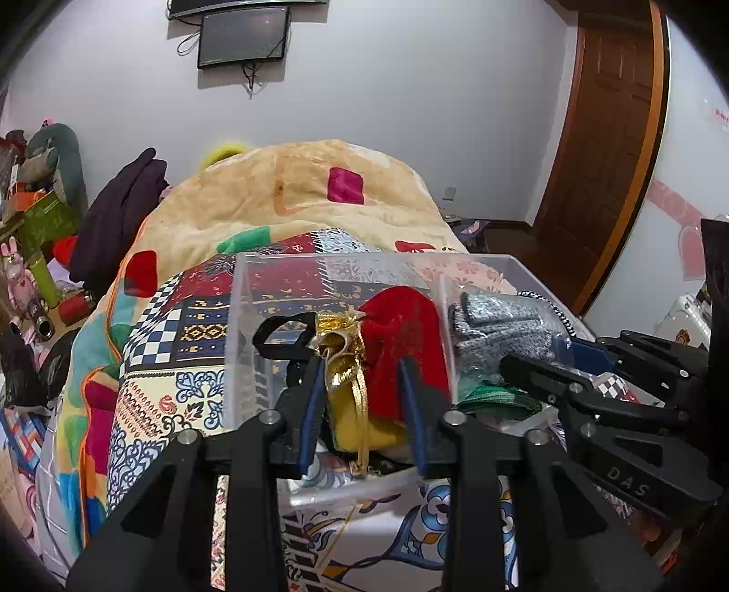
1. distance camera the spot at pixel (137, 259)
0.396 m
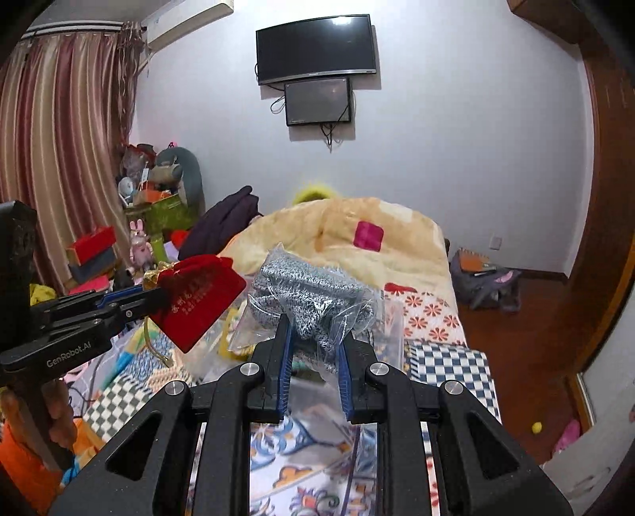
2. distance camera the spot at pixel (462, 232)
1.398 m
